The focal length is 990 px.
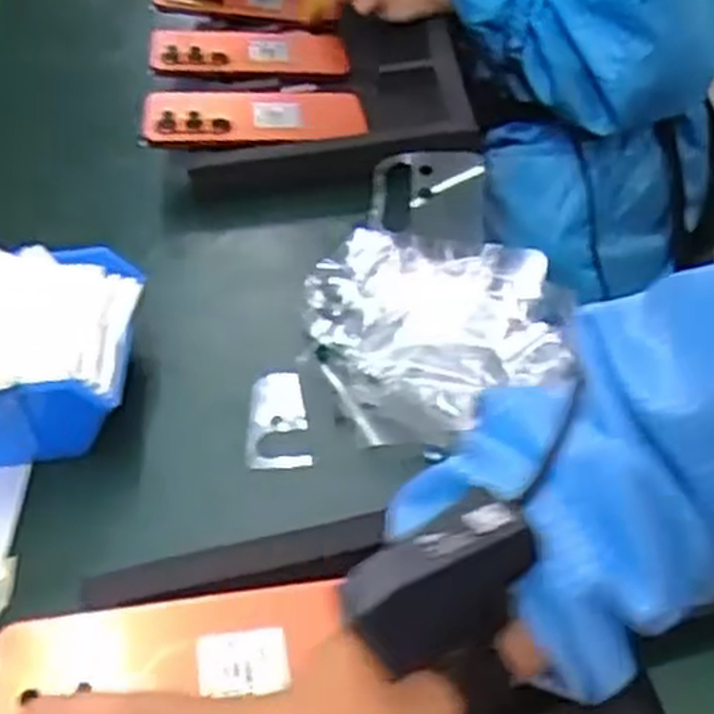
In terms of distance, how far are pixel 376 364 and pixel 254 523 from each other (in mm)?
117

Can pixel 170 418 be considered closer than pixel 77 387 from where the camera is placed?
No

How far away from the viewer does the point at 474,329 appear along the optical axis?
0.590m

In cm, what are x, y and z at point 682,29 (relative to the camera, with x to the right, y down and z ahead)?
(25.9, -26.0, 76.9)

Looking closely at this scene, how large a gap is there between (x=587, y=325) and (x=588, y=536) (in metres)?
0.084

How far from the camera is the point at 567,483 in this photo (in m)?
0.342

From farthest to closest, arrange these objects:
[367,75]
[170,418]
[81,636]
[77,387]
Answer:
[367,75] > [170,418] > [77,387] > [81,636]

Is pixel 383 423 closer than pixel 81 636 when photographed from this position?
No

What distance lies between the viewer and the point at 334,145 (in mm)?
730

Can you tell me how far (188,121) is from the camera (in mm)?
746

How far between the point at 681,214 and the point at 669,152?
0.080 metres

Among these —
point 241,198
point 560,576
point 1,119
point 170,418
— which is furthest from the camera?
point 1,119

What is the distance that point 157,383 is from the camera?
616 millimetres

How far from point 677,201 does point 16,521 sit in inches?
28.26

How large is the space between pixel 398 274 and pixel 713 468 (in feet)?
1.021

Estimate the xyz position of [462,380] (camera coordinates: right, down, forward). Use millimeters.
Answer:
(60, 13, 562)

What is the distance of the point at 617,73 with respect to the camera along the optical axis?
0.792 m

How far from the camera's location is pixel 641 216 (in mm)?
968

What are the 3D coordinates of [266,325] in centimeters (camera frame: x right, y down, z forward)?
(-5.7, -2.1, 63.5)

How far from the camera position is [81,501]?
54.8 centimetres

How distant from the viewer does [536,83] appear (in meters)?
0.866

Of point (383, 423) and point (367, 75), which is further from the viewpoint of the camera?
point (367, 75)

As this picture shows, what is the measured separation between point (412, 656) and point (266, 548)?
0.161 metres
